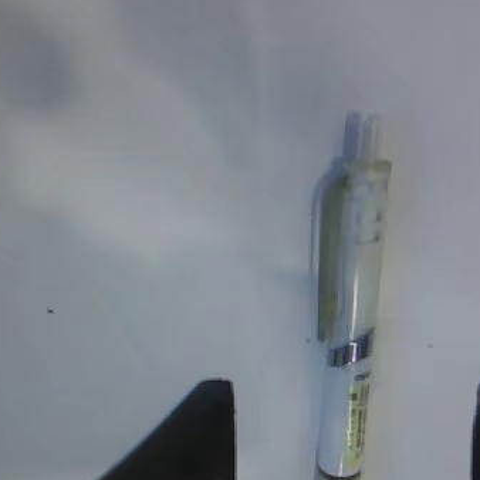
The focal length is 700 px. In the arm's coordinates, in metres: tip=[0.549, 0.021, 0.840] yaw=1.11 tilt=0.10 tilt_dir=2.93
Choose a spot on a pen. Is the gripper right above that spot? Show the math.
Pen: pixel (348, 369)
Where the gripper would land: (358, 317)
Gap right in the picture ~ -0.002 m
Gap up in the picture ~ -0.013 m
Picture right, in the arm's axes = (cos(yaw), sin(yaw)) = (cos(1.11), sin(1.11)) = (0.445, 0.896)
Picture up, in the arm's axes = (-sin(yaw), cos(yaw)) = (-0.896, 0.445)
Move = gap right * picture right + gap up * picture up = -0.002 * (0.445, 0.896) + (-0.013) * (-0.896, 0.445) = (0.011, -0.008) m
New position = tip + move = (0.549, 0.021) + (0.011, -0.008) = (0.560, 0.013) m
Length of the move = sqrt(0.011**2 + (-0.008)**2) = 0.014 m
Lined up (within 0.02 m)? 0.014 < 0.02, so yes
